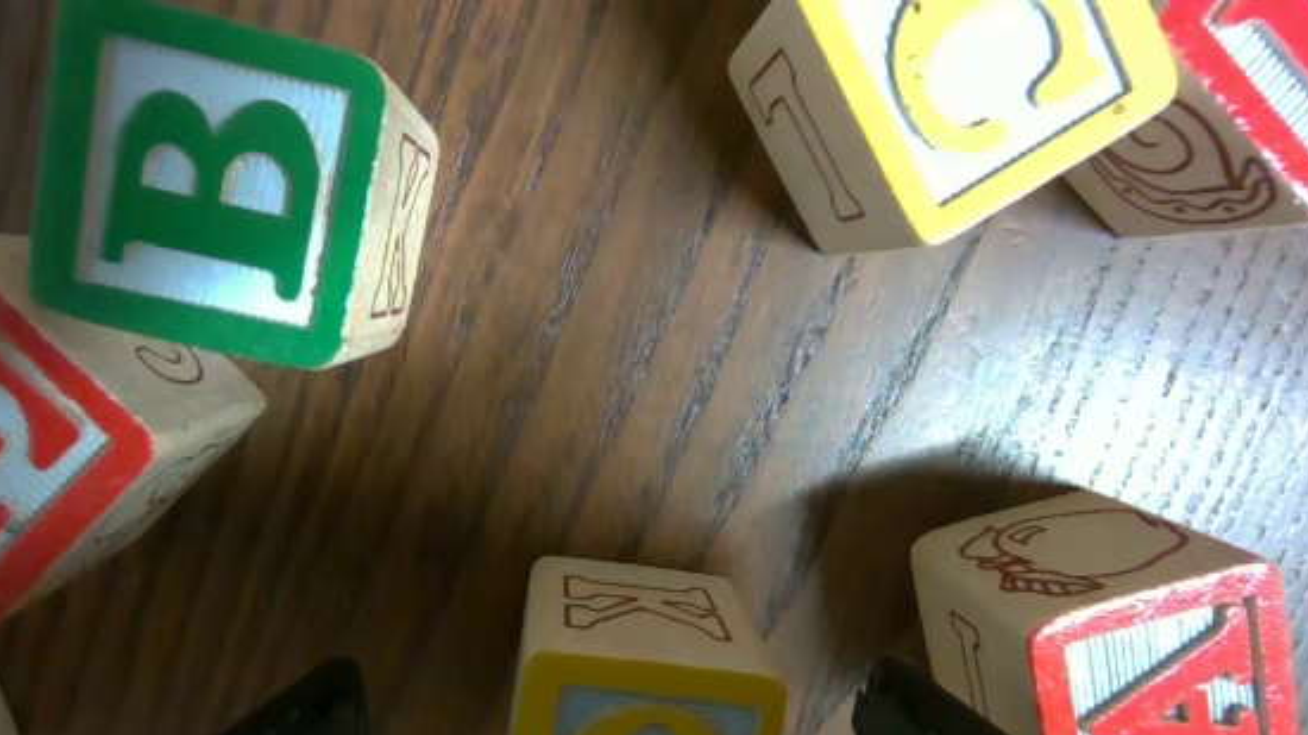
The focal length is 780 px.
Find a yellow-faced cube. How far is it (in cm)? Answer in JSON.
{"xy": [928, 103], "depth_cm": 7.3}
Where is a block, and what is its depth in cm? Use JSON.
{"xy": [243, 155], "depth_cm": 7.1}
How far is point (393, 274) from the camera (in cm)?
9.0
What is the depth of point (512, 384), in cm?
10.7
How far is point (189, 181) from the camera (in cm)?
7.1
